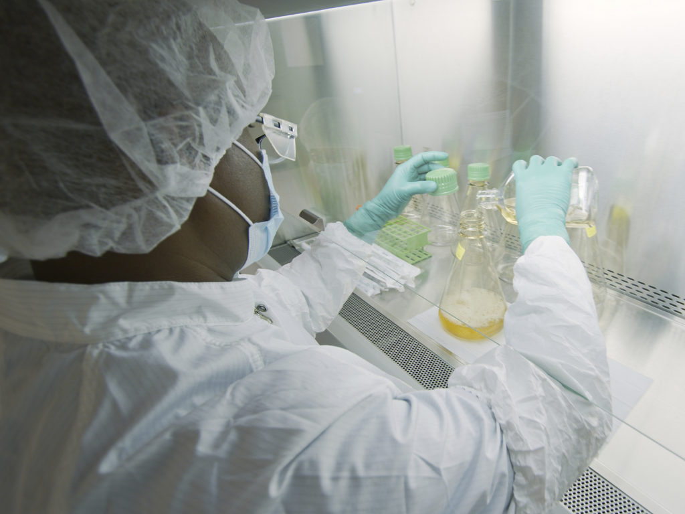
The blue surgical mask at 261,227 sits 580 mm from the camera.
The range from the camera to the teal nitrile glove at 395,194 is 796 mm.
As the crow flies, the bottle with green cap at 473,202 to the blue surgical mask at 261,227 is 400 mm.
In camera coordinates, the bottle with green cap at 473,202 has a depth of 816 mm.
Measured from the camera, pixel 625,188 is 627 mm away.
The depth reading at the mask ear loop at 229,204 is 535 mm.
